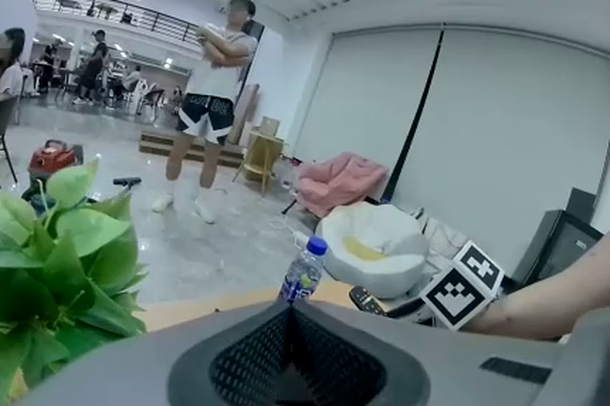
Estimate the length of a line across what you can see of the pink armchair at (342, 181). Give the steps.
Real size ≈ 94.8 cm
Endpoints: (297, 194), (386, 170)
Apparent size = √((386 − 297)² + (194 − 170)²) = 92 px
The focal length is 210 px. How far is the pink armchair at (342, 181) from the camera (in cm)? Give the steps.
Distance from the camera = focal length × real size ÷ apparent size = 210 × 94.8 ÷ 92 = 216.4 cm
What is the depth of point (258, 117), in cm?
410.1
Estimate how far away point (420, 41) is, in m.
1.872
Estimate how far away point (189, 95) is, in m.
1.329
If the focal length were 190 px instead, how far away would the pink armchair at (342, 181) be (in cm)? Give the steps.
Distance from the camera = focal length × real size ÷ apparent size = 190 × 94.8 ÷ 92 = 195.8 cm
